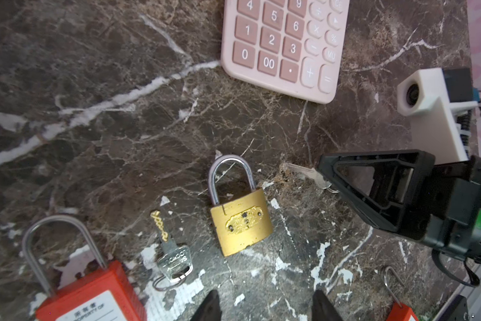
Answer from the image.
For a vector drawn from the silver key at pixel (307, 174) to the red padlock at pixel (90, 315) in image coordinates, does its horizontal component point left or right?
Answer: left
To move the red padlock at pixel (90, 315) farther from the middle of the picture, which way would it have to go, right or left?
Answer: left
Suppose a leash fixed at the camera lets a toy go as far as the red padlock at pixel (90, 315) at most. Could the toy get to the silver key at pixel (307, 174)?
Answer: no
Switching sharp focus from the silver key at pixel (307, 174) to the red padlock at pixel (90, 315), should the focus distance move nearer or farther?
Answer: nearer
